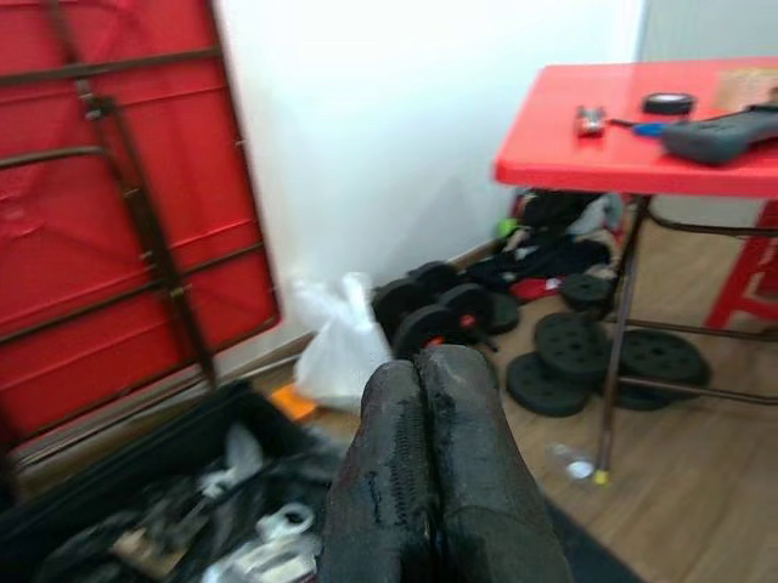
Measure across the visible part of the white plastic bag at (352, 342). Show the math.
Physical span ~ 18.7 cm
Endpoints: (310, 344), (386, 342)
Apparent span = sqrt((386 - 310)**2 + (344 - 342)**2) = 76 px
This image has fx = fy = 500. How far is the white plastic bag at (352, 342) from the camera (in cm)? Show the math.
Distance from the camera = focal length * physical span / apparent span = 500 * 18.7 / 76 = 123.0 cm
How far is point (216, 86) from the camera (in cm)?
96.6
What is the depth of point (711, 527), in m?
0.938
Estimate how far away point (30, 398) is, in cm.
94.2
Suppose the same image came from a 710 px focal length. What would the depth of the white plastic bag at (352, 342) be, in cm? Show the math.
Distance from the camera = focal length * physical span / apparent span = 710 * 18.7 / 76 = 174.7 cm
